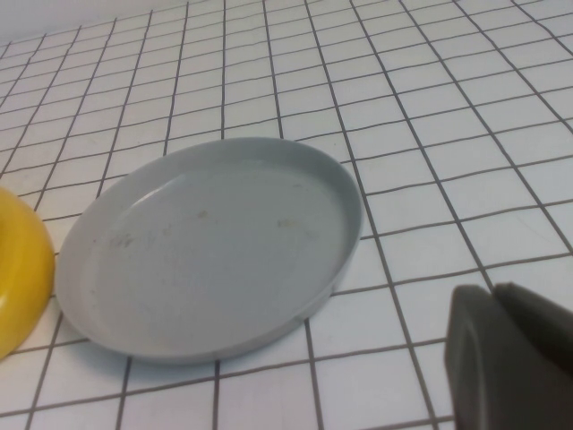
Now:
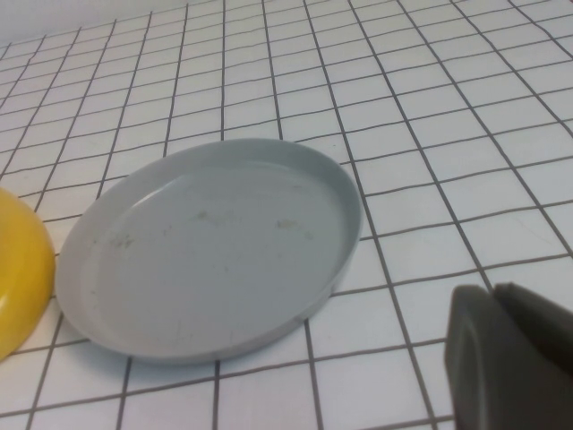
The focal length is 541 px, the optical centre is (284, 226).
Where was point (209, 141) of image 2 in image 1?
[209, 139]
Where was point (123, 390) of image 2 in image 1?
[122, 390]
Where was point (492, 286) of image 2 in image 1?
[493, 285]
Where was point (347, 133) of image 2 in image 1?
[348, 132]
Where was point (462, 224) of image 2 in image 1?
[463, 223]
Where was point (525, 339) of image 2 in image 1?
on the gripper
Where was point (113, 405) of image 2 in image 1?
[112, 405]
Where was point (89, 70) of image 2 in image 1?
[90, 69]
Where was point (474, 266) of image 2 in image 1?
[475, 265]
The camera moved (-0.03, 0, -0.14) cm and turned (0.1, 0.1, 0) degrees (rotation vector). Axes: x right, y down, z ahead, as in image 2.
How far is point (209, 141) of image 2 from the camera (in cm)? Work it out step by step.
Match in image 1: (209, 139)
Lens distortion: small
Without the rotation = (209, 139) rotated by (-0.1, -0.1, 0) degrees = (208, 140)
Disparity in x = 208 - 209 = -1 px, too small to triangulate
Estimated depth ~ 45.2 cm
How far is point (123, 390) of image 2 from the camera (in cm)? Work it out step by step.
Match in image 1: (122, 390)
Lens distortion: small
Without the rotation = (122, 390) rotated by (-0.1, -0.1, 0) degrees = (121, 391)
Disparity in x = 121 - 123 = -2 px, too small to triangulate
Estimated depth ~ 28.1 cm
